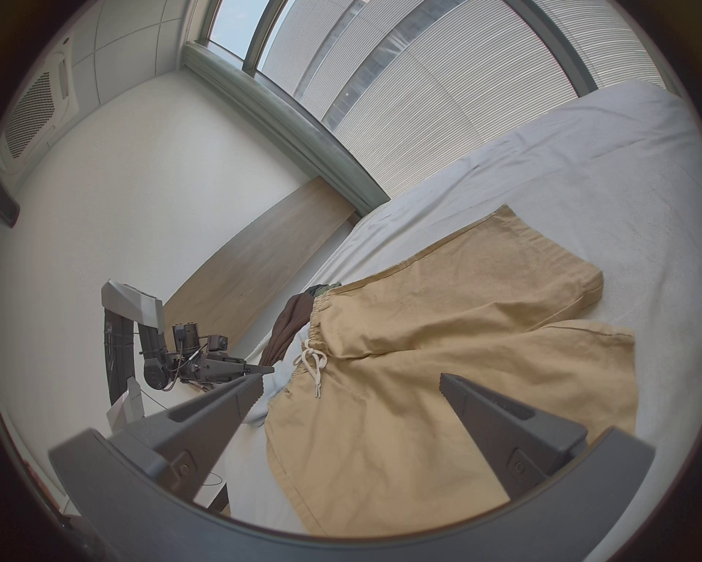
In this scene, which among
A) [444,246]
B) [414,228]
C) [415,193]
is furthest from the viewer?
[415,193]

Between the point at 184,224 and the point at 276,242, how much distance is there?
544mm

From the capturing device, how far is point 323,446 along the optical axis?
19.7cm

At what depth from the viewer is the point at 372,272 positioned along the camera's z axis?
49.9 centimetres

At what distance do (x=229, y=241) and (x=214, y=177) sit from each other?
0.479 m

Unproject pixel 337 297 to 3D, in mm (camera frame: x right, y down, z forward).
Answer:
(-32, 38, 457)

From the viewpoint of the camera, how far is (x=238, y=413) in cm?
6.6

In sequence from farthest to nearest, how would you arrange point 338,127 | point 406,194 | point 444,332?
1. point 338,127
2. point 406,194
3. point 444,332

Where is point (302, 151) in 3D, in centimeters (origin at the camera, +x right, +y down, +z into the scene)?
(-33.7, -90.8, 115.1)

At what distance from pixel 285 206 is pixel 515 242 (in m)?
1.189

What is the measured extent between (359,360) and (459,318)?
0.479 feet

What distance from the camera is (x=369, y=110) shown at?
35.69 inches

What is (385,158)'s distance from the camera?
108.7 centimetres

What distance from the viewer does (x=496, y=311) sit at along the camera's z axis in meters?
0.147

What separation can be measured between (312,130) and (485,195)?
1.179 metres

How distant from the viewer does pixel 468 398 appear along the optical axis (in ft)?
0.207

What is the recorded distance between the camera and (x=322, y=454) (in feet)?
0.610

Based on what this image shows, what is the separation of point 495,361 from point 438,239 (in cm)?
30.4

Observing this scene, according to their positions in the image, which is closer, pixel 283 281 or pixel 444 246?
pixel 444 246

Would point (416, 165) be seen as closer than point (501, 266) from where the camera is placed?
No

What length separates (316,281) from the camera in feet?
2.986

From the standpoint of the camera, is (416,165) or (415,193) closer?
(415,193)

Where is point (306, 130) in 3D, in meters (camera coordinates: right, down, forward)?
(-0.289, -0.982, 1.026)
